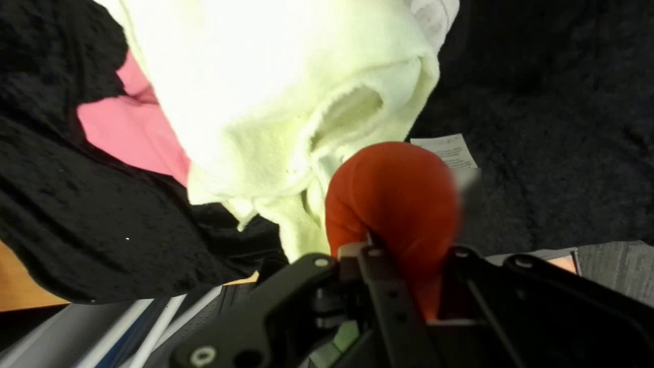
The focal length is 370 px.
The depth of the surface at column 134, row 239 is 44 centimetres.
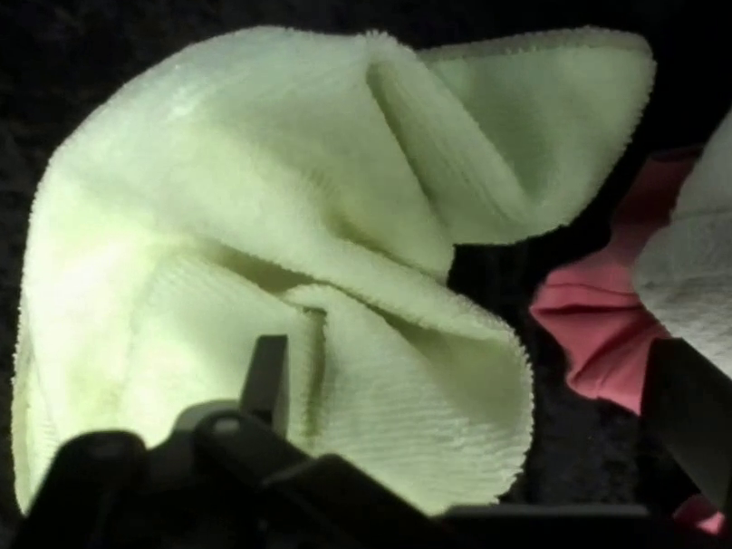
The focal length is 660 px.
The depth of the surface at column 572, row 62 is 16 centimetres.
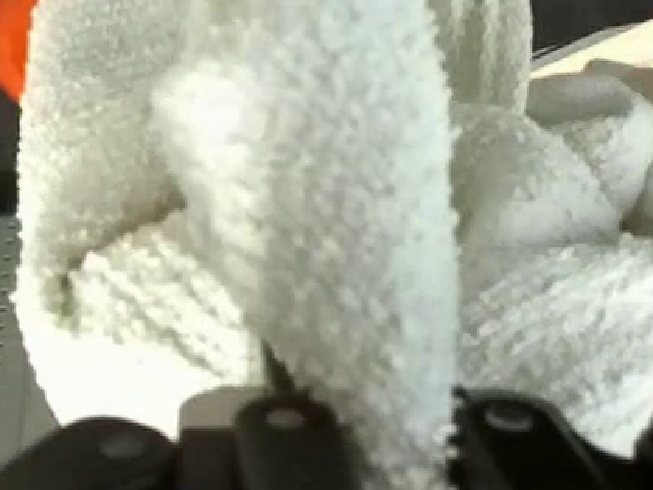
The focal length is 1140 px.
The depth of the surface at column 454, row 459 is 13 centimetres.
